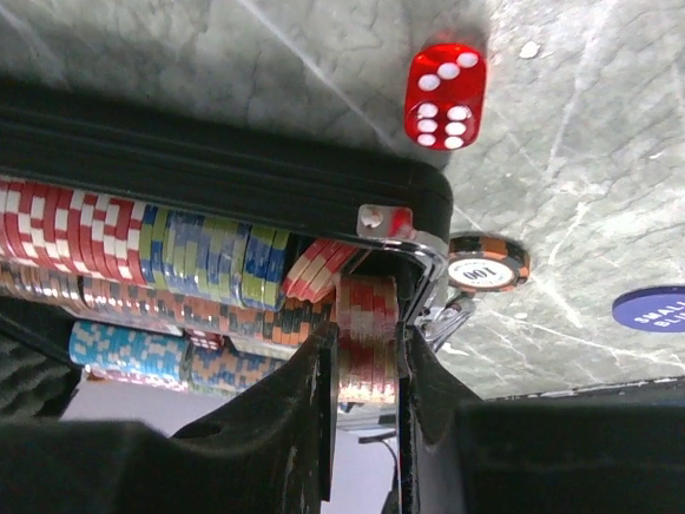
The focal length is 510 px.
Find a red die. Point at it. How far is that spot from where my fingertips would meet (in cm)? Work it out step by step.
Where the fingertips would meet: at (372, 330), depth ≈ 14.9 cm
Red die: at (447, 77), depth ≈ 11.2 cm
Ahead = object depth - fingertip depth = 11.2 - 14.9 = -3.7 cm
Right of the fingertips ≈ 1.8 cm
Down from the fingertips ≈ -6.0 cm
Total distance = sqrt(ahead^2 + right^2 + down^2) = sqrt((-3.7)^2 + 1.8^2 + (-6.0)^2) = 7.3 cm
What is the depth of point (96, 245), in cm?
14.4
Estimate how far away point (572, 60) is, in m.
0.116
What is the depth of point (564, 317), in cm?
25.9
